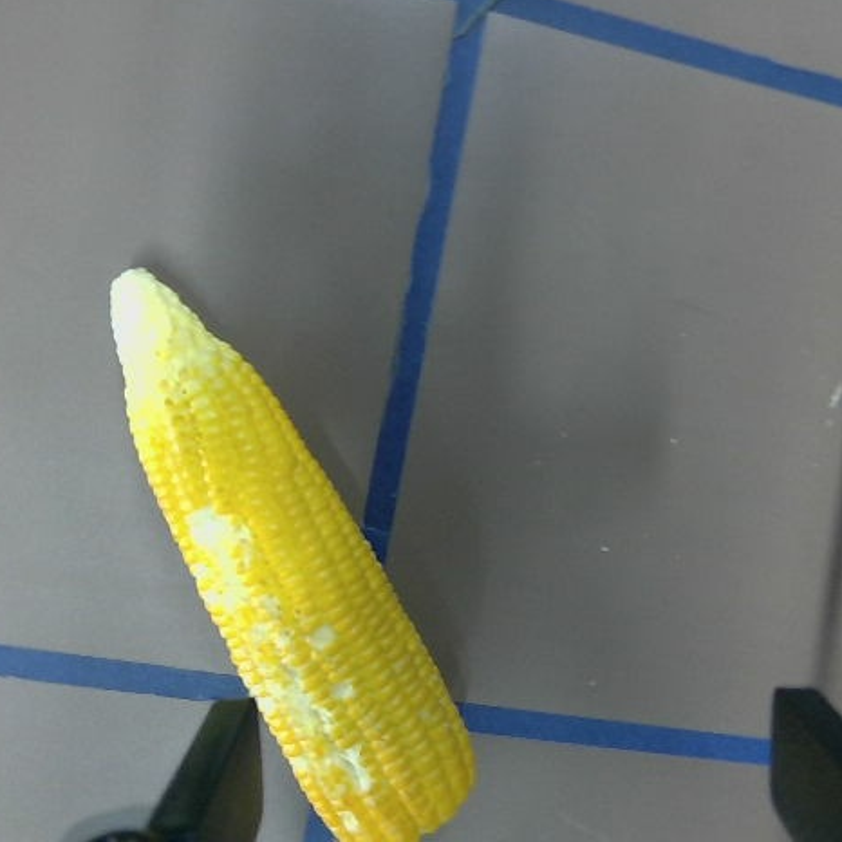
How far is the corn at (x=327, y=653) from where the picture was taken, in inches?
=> Roughly 9.1in from the viewpoint.
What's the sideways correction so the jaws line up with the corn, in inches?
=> Maybe 1.8in left.
